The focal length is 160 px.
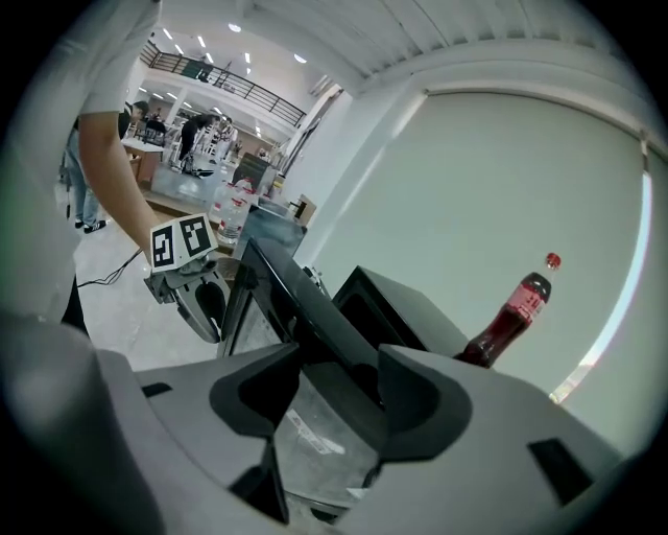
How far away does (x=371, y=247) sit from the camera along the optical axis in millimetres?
1068

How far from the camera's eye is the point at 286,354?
0.077 meters

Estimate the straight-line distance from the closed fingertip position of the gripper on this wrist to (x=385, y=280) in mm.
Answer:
255

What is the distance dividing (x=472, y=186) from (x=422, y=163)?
0.407 metres

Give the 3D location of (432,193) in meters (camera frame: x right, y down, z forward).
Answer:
(0.550, -0.435, 0.790)

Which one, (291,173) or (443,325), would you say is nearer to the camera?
(443,325)

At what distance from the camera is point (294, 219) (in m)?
1.386

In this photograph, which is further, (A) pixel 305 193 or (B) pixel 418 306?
(A) pixel 305 193

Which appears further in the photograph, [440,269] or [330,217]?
[330,217]

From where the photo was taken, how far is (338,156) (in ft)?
4.473

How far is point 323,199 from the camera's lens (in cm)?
134.2

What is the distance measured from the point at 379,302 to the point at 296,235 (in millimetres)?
1243

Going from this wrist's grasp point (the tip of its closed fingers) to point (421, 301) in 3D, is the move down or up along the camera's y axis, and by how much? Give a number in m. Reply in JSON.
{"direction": "down", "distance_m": 0.033}

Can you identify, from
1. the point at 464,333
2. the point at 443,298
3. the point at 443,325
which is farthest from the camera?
the point at 443,298

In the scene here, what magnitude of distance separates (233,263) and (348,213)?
1026 millimetres

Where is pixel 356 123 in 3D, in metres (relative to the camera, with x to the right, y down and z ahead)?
(0.188, -1.510, 1.299)

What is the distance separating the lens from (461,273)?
608 mm

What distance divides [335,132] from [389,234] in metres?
1.733

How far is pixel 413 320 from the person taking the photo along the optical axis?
0.226 m

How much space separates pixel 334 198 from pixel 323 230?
1.022 ft

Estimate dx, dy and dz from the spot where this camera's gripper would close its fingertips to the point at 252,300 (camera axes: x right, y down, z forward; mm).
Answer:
(-61, -28, 7)

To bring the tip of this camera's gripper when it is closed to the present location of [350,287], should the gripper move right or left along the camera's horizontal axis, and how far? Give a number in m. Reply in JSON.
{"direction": "right", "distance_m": 0.030}

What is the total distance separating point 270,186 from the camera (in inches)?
101.68

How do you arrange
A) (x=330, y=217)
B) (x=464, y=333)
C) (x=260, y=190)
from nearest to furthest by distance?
(x=464, y=333)
(x=330, y=217)
(x=260, y=190)

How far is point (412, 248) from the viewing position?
0.830 metres

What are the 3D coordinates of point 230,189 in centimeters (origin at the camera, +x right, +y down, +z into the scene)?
(-130.3, -94.7, 156.2)

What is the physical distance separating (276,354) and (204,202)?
279.7 cm
